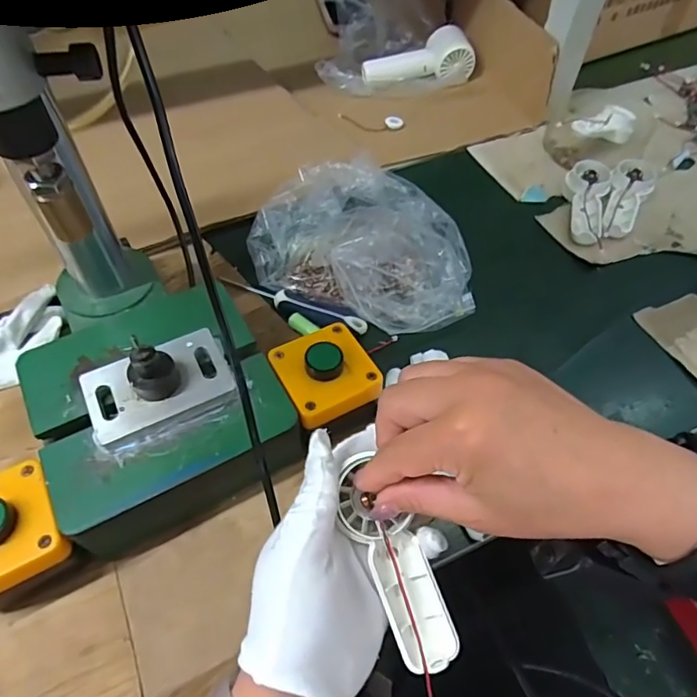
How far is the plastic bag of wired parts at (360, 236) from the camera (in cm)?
50.2
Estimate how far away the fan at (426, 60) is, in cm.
71.3
